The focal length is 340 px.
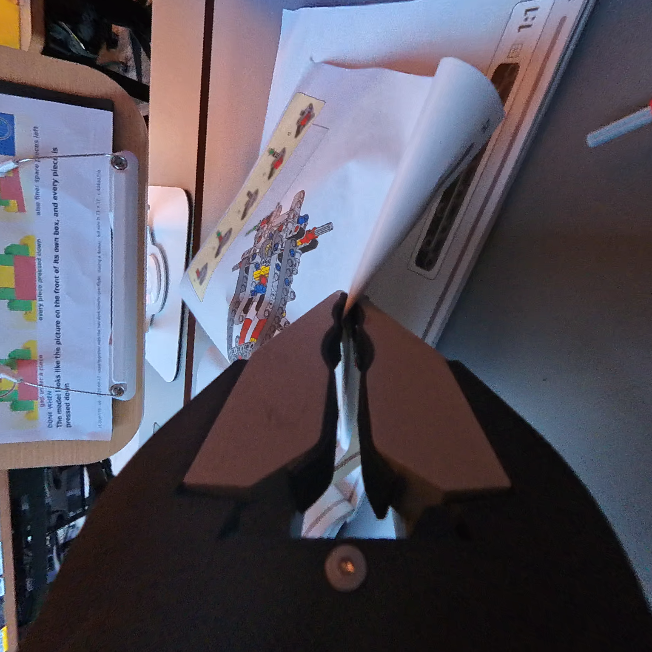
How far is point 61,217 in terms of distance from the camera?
0.30m

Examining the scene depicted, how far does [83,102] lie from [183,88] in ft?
0.39

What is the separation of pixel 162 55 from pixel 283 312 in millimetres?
427

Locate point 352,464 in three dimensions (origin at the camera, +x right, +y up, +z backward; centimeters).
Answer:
(1.6, -7.7, -18.9)

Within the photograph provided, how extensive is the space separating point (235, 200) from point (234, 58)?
15.0cm

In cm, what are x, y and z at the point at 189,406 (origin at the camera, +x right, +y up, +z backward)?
(-3.2, -1.9, -8.4)

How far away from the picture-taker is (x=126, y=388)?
0.32m

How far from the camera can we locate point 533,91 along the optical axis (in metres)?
0.13

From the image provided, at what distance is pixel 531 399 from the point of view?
13.4cm

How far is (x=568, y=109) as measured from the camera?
4.80 inches

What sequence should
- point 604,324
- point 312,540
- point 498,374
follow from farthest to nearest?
point 498,374, point 604,324, point 312,540

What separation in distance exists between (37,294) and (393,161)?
317 millimetres

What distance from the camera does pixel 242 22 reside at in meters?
0.29

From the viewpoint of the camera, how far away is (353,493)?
200mm

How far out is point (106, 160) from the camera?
0.30m

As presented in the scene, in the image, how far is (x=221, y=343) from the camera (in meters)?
0.21

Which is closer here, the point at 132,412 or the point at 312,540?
the point at 312,540

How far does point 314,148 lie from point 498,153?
93mm

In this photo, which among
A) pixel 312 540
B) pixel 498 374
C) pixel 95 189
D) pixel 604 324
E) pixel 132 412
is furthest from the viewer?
pixel 132 412

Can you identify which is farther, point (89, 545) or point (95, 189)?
point (95, 189)

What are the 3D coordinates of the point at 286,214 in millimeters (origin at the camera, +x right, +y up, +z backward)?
(-19, 58, -183)

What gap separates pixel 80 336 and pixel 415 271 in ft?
0.97
